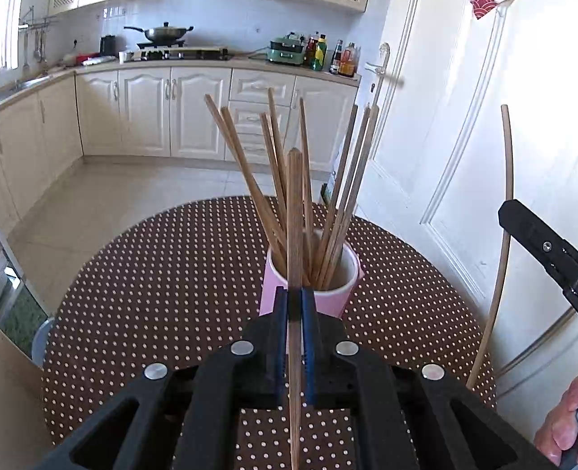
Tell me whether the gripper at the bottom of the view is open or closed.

The gripper is nearly closed, with its jaws around a thin wooden stick.

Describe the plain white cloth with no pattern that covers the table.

The table covering isn't plain white; it is dark brown with small light dots.

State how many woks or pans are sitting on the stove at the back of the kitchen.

There is one pan on the stove.

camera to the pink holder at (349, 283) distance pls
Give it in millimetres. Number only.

216

